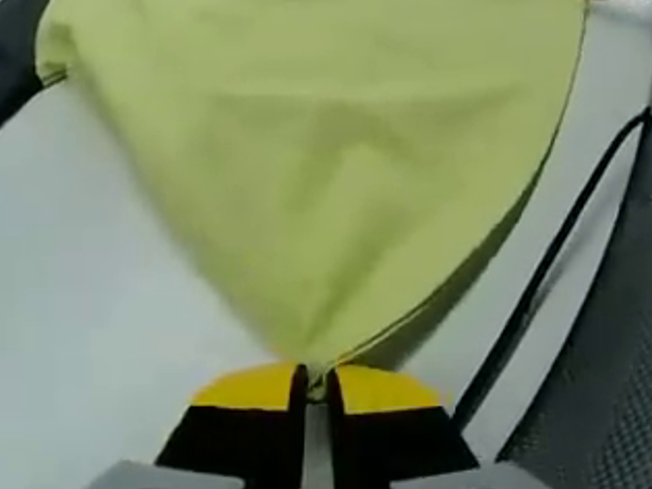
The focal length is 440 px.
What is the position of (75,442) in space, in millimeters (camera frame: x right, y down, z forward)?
(-79, 68, 115)

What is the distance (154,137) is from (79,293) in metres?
0.073

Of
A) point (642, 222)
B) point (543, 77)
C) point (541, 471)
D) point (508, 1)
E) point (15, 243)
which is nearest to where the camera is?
point (541, 471)

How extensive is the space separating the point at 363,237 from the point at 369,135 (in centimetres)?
4.8

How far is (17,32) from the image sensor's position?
21.5 cm

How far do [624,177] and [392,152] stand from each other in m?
0.125

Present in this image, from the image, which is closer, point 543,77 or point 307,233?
point 307,233

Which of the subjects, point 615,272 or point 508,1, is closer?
point 615,272

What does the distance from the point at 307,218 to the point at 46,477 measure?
0.131m

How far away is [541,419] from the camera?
12.8 centimetres

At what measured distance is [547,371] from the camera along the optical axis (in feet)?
0.446

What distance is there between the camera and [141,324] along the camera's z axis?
138mm

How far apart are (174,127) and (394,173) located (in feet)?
0.310

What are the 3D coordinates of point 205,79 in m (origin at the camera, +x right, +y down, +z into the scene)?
(-0.057, -0.077, 0.191)

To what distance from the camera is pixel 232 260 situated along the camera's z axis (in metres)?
0.150

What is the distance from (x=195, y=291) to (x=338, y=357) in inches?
2.12

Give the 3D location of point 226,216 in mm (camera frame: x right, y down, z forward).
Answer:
(-36, -10, 157)

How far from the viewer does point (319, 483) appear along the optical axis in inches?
4.61

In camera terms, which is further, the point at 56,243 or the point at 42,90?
the point at 42,90

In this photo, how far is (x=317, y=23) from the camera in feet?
0.731

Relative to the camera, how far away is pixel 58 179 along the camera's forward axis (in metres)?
0.165

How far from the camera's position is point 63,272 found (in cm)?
14.4

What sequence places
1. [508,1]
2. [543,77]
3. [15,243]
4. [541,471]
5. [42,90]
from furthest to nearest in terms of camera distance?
[508,1] > [543,77] > [42,90] > [15,243] > [541,471]
